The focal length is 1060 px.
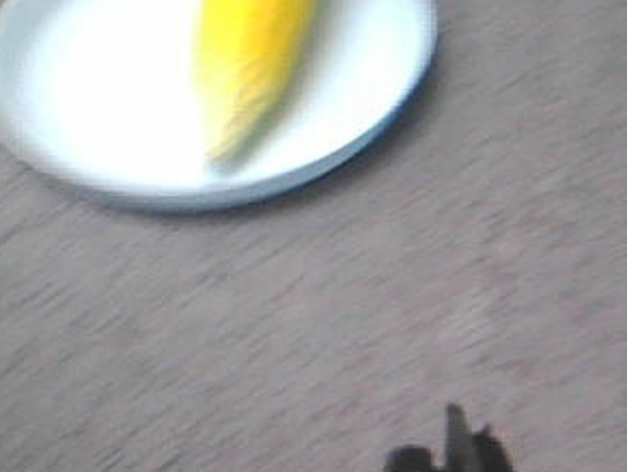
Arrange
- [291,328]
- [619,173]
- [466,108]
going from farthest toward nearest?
[466,108]
[619,173]
[291,328]

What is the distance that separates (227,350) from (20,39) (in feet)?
0.62

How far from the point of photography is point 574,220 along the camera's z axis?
1.329 feet

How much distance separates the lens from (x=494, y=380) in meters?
0.36

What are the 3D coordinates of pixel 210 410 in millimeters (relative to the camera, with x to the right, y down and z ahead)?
(-34, 58, 360)

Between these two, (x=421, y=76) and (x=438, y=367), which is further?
(x=421, y=76)

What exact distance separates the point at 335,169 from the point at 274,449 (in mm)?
129

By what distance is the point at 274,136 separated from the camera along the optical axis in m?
0.44

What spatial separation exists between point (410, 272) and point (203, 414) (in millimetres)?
92

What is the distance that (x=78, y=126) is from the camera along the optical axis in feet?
1.48

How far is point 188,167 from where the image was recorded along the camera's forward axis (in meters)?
0.43

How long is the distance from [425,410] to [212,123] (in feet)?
0.47

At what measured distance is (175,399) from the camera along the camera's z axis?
364 millimetres

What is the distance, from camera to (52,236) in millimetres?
417

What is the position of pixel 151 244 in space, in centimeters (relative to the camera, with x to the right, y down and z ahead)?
(-6.0, 0.3, 41.1)

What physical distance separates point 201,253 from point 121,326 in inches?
1.63

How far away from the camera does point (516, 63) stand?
0.47 meters

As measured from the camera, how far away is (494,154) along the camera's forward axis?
0.43 meters

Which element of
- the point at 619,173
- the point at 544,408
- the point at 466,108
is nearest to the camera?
the point at 544,408

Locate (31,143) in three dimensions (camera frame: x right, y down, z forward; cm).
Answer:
(-11.0, -3.7, 43.4)

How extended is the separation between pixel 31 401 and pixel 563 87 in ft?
0.83

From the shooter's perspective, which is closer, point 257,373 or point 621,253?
point 257,373

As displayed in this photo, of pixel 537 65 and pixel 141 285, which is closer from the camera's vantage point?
pixel 141 285
